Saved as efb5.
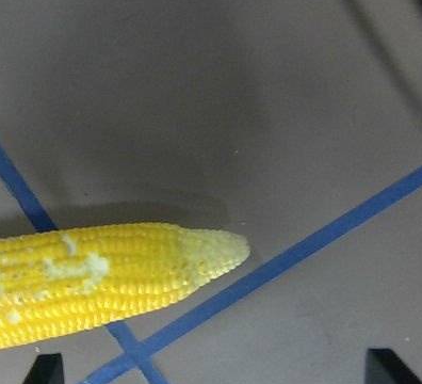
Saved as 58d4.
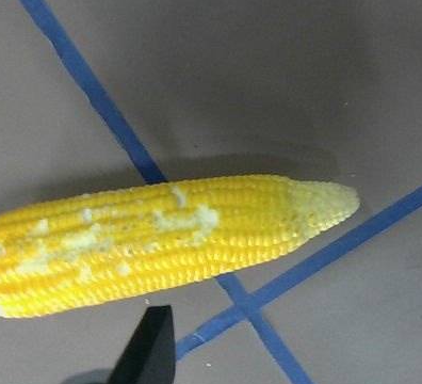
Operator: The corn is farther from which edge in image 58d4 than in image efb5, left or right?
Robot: Left.
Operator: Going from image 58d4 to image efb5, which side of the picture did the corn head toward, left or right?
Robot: Left.
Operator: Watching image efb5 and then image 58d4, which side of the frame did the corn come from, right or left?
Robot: Left.
